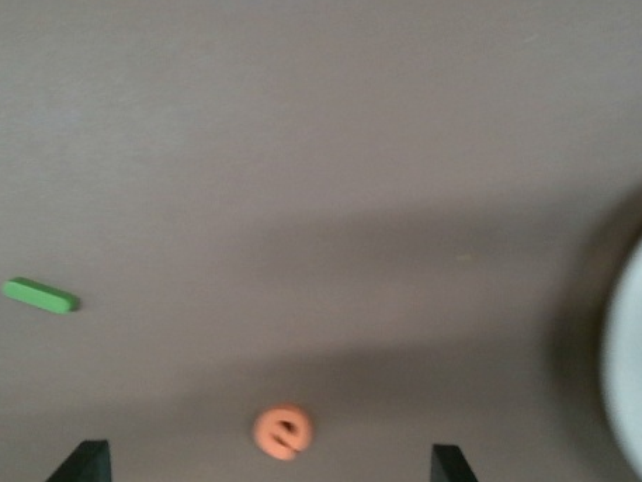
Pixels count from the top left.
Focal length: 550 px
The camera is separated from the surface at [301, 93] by 253 mm.
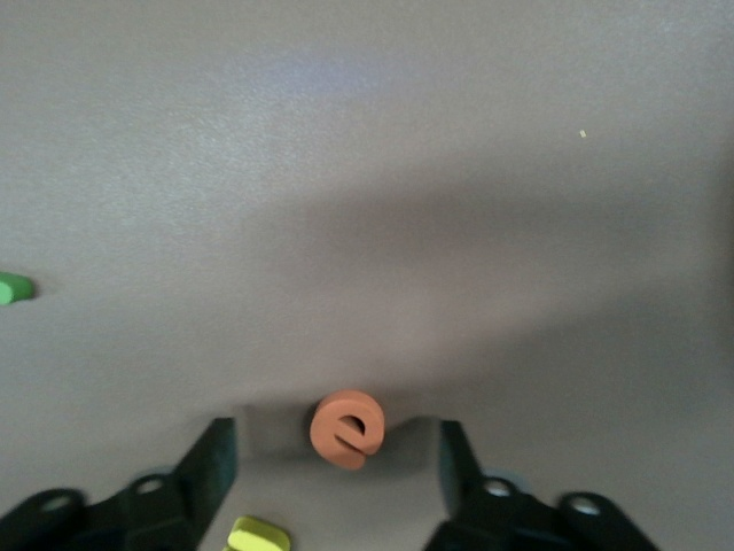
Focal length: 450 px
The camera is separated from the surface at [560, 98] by 136 mm.
